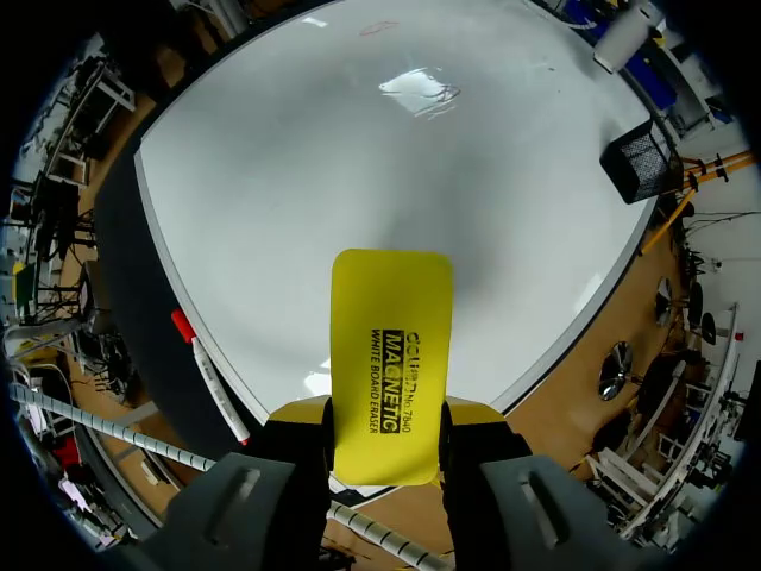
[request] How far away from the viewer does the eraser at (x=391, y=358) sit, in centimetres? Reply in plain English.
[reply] The estimated depth of the eraser at (x=391, y=358) from the camera is 9.1 centimetres.
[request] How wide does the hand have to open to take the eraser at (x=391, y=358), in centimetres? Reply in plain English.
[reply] The estimated width of the eraser at (x=391, y=358) is 4.5 centimetres.
